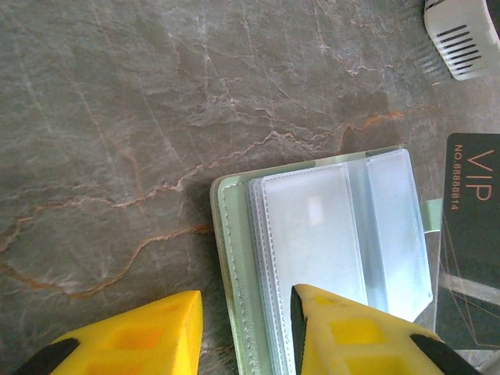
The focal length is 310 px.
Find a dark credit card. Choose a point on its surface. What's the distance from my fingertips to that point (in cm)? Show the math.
Where the fingertips would meet: pixel (249, 302), depth ≈ 9.4 cm
Dark credit card: pixel (467, 319), depth ≈ 11.7 cm
Ahead = object depth - fingertip depth = 11.7 - 9.4 = 2.3 cm
Right of the fingertips ≈ 8.4 cm
Down from the fingertips ≈ 1.6 cm
Distance = √(ahead² + right² + down²) = √(2.3² + 8.4² + 1.6²) = 8.9 cm
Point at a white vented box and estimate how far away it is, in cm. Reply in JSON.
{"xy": [462, 26], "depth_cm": 23.0}
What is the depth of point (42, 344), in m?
0.072
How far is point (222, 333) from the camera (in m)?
0.104
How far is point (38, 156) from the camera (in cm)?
7.4
